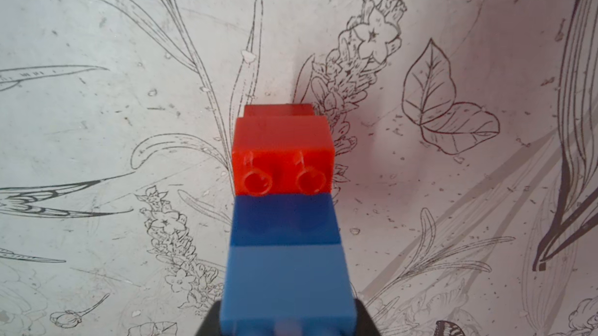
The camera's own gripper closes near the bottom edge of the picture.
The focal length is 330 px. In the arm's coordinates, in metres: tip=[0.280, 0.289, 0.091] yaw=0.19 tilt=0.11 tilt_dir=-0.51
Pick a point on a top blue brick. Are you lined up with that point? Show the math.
Top blue brick: pixel (288, 280)
Spot straight below the gripper: (288, 320)
Error right in the picture ≈ -0.001 m
Error up in the picture ≈ 0.018 m
Picture right, in the arm's axes = (cos(yaw), sin(yaw)) = (cos(0.19), sin(0.19)) = (0.982, 0.189)
Picture up, in the arm's axes = (-sin(yaw), cos(yaw)) = (-0.189, 0.982)
Move = error right * picture right + error up * picture up = -0.001 * (0.982, 0.189) + 0.018 * (-0.189, 0.982) = (-0.004, 0.017) m
Goal = tip + move = (0.280, 0.289) + (-0.004, 0.017) = (0.276, 0.306) m
Length of the move = sqrt((-0.004)^2 + 0.017^2) = 0.017 m
Lined up (within 0.02 m)? 0.017 < 0.02, so yes
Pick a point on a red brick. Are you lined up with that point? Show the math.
Red brick: pixel (283, 159)
Spot straight below the gripper: (288, 320)
Error right in the picture ≈ 0.000 m
Error up in the picture ≈ 0.034 m
Picture right, in the arm's axes = (cos(yaw), sin(yaw)) = (cos(0.19), sin(0.19)) = (0.982, 0.189)
Picture up, in the arm's axes = (-sin(yaw), cos(yaw)) = (-0.189, 0.982)
Move = error right * picture right + error up * picture up = 0.000 * (0.982, 0.189) + 0.034 * (-0.189, 0.982) = (-0.006, 0.033) m
Goal = tip + move = (0.280, 0.289) + (-0.006, 0.033) = (0.274, 0.322) m
Length of the move = sqrt((-0.006)^2 + 0.033^2) = 0.034 m
Lined up (within 0.02 m)? 0.034 >= 0.02, so no
